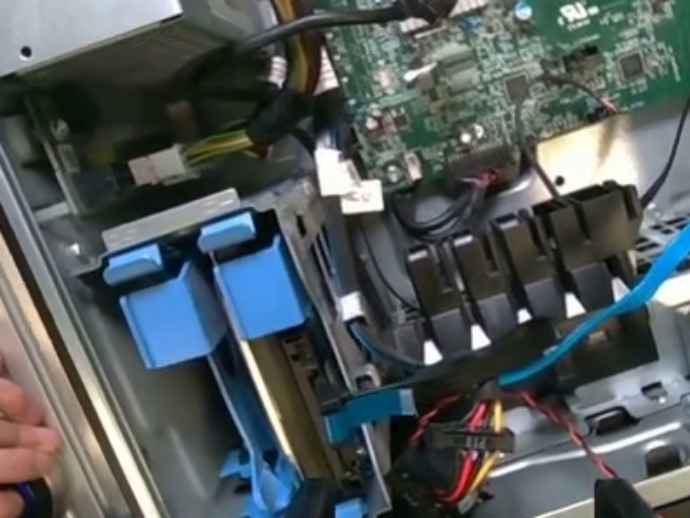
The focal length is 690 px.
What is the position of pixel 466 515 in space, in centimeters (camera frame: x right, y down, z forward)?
(4.5, 9.5, 25.3)

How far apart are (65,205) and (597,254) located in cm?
20.0

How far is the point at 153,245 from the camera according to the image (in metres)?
0.222

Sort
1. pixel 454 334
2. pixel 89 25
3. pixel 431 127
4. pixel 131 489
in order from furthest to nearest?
1. pixel 431 127
2. pixel 454 334
3. pixel 131 489
4. pixel 89 25

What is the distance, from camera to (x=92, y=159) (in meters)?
0.247

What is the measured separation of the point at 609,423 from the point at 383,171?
16.2cm

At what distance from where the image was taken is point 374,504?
23.9cm

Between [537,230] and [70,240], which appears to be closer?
[70,240]

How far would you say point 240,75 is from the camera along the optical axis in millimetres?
325

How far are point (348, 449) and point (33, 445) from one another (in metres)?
0.235

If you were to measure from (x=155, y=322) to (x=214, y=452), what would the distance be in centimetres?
8.4

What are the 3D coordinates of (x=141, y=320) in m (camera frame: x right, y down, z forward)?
(-0.064, 0.020, 0.226)

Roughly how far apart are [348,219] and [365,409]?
0.490 ft

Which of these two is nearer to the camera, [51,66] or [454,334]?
[51,66]

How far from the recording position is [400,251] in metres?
0.368

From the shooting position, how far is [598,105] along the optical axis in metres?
0.334

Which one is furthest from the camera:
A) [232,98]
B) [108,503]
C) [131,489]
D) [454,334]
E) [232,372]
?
[108,503]

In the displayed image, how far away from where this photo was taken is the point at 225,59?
26.1 centimetres

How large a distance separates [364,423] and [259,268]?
64 millimetres

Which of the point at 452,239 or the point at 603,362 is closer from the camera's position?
the point at 603,362

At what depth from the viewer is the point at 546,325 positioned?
0.222 metres

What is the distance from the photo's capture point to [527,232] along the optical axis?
27.8 cm

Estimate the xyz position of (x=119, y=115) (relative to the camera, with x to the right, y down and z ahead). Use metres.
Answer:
(-0.085, -0.054, 0.266)
